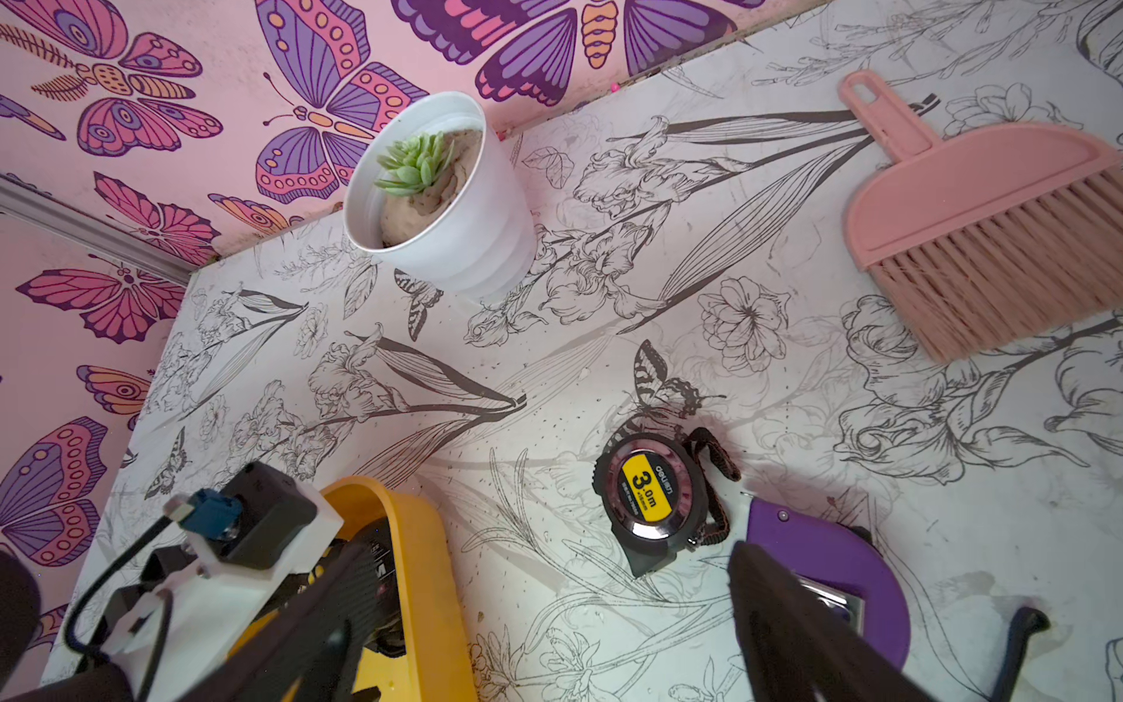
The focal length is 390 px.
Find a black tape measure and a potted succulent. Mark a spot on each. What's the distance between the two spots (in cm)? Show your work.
Black tape measure: at (653, 488), depth ≈ 21.7 cm
Potted succulent: at (469, 217), depth ≈ 26.0 cm
Difference in the image plane ≈ 18.7 cm
Depth difference = 26.0 - 21.7 = 4.3 cm
Total distance = √(difference in the image plane² + depth difference²) = √(18.7² + 4.3²) = 19.2 cm
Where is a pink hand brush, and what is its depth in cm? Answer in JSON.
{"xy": [984, 232], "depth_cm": 21.6}
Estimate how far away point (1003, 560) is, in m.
0.179
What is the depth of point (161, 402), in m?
0.567
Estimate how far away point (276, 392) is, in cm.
45.7
